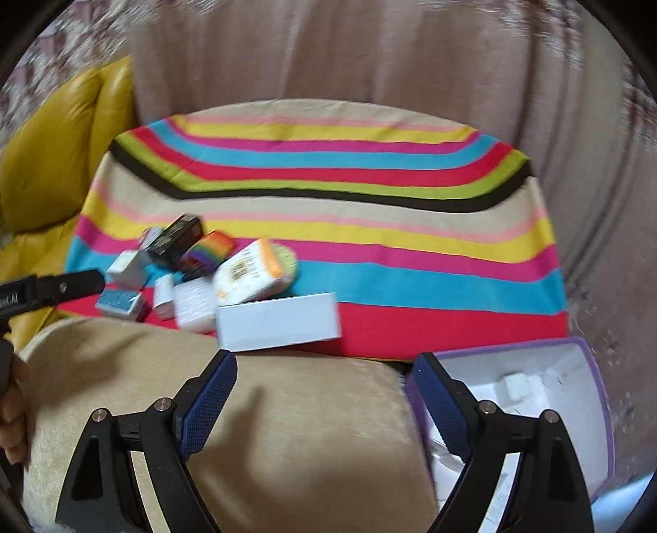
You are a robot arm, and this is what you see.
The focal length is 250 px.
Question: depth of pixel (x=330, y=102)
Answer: about 53.3 cm

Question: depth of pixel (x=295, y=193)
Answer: about 44.8 cm

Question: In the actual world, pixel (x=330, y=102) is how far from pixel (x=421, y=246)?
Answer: about 47.1 cm

